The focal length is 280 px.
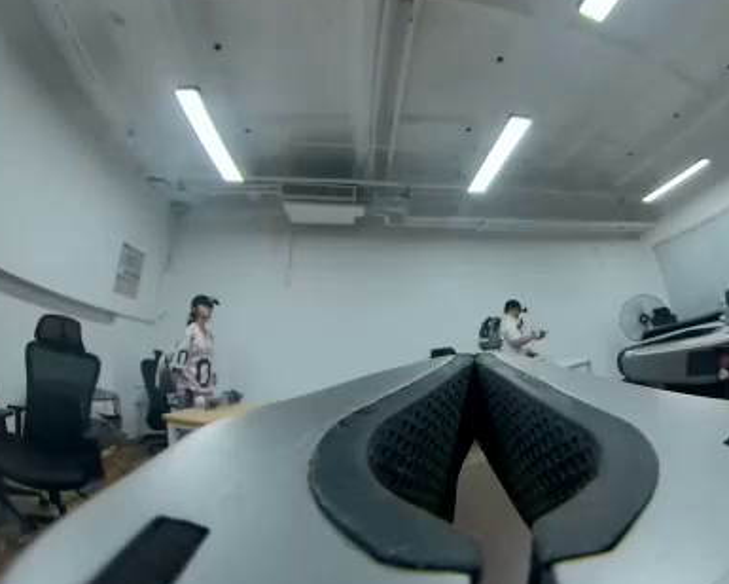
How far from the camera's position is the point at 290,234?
429.6 centimetres

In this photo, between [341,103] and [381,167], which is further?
[381,167]

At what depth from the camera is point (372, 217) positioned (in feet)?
14.237

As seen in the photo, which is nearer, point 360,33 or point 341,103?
point 360,33

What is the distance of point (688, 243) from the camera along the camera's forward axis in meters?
3.049

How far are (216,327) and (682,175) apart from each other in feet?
22.856

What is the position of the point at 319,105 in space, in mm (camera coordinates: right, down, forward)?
(-604, -1911, 2734)

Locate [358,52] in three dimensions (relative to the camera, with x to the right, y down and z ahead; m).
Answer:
(-0.198, -1.949, 1.933)

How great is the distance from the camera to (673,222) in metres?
3.334

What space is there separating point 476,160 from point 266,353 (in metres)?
3.955

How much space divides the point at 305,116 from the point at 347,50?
0.988 m

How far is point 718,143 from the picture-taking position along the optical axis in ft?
6.448

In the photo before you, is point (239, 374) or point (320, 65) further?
point (239, 374)

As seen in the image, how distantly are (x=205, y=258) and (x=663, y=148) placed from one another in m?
7.700

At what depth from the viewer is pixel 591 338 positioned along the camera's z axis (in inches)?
149.45

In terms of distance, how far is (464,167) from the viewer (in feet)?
12.610

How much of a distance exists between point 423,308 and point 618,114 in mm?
3972

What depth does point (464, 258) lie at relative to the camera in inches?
163.63

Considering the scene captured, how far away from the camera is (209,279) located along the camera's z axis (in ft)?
13.625

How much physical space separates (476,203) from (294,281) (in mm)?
2962

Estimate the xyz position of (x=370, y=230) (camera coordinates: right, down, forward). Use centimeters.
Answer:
(6.2, -90.3, 429.6)
